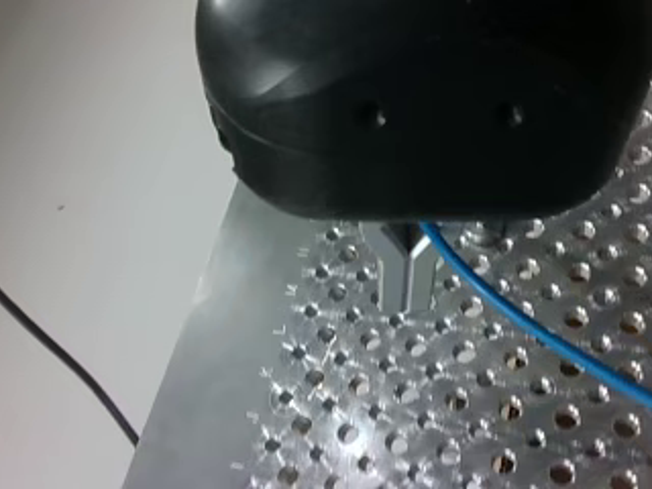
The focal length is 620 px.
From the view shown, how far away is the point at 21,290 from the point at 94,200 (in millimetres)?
232

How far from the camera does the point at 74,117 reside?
1510 mm

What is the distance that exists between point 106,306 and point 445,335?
3.438ft

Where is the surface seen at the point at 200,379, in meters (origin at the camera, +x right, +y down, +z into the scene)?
(-0.056, 0.060, 0.276)

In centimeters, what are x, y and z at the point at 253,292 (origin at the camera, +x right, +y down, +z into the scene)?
(-3.4, 2.2, 29.0)

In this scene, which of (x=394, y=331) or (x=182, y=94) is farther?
(x=182, y=94)

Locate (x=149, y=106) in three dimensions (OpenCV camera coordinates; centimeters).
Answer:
(-40.1, -31.3, 144.9)

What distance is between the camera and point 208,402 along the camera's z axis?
0.885ft

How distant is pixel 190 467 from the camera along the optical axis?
25.8cm

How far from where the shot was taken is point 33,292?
4.173ft

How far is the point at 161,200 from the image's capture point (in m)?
1.287

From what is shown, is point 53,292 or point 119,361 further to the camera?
point 53,292

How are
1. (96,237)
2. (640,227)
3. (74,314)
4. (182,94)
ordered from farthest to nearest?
(182,94), (96,237), (74,314), (640,227)

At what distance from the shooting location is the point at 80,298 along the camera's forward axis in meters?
1.221

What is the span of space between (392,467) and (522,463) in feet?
0.158

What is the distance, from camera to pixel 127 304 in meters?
1.176

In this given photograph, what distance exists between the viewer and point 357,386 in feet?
0.836

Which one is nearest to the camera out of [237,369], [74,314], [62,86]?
[237,369]

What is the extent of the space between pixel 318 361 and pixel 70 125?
4.630 feet

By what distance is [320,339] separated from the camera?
26.9 centimetres

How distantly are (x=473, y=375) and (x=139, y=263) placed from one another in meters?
1.066

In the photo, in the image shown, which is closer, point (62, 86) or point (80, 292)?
point (80, 292)

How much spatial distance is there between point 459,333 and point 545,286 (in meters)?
0.040
